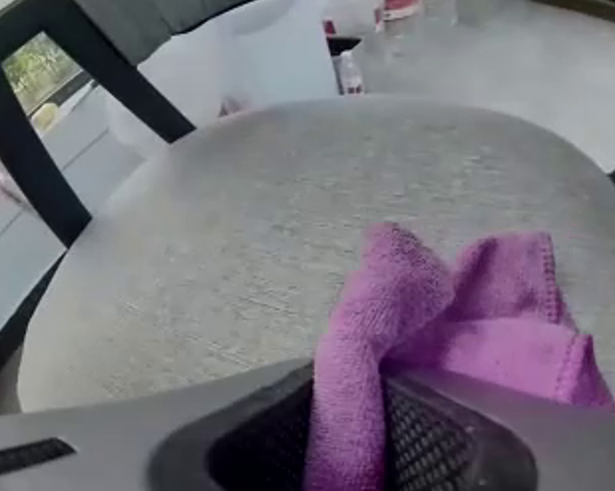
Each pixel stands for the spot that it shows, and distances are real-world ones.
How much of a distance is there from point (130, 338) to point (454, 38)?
5.042 feet

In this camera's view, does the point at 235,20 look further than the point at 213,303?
Yes

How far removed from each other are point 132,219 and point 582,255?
1.004 feet

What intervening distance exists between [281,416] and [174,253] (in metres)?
0.146

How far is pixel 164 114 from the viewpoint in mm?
312

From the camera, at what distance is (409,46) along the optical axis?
3.567 ft

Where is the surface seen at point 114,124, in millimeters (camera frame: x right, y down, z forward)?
(-448, -262, 609)

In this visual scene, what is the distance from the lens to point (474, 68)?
91.9 cm

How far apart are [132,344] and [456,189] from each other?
8.32 inches

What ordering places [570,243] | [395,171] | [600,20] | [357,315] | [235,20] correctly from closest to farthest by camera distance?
[357,315] < [570,243] < [395,171] < [235,20] < [600,20]

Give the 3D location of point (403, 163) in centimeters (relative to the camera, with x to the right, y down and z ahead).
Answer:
(6.2, -5.3, 18.6)

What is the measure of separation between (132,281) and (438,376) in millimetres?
191

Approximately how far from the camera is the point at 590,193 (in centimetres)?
13.2

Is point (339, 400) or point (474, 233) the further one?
point (474, 233)

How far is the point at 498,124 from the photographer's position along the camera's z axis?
18.7 centimetres

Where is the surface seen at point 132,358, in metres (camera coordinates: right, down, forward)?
(-0.101, 0.065, 0.161)

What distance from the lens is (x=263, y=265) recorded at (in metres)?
0.170

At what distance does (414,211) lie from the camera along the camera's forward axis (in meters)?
0.161

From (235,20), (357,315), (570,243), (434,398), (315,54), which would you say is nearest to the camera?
(434,398)

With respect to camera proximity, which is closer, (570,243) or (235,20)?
(570,243)

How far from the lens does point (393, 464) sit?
0.273ft

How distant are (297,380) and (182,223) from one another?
157mm

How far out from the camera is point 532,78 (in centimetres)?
81.4
